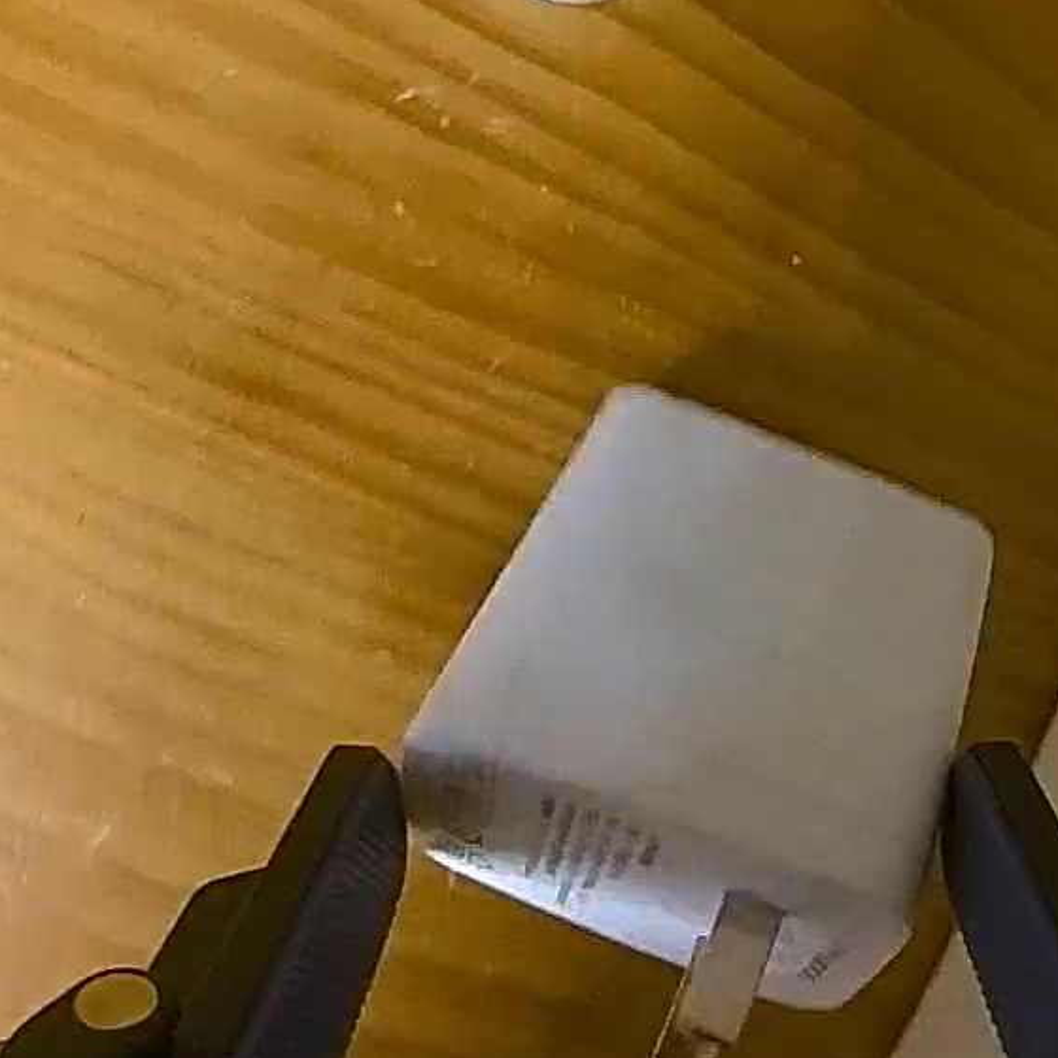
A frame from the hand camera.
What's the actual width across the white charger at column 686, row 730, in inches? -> 2.1 in
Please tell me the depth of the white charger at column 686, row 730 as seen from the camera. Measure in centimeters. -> 11.3 cm
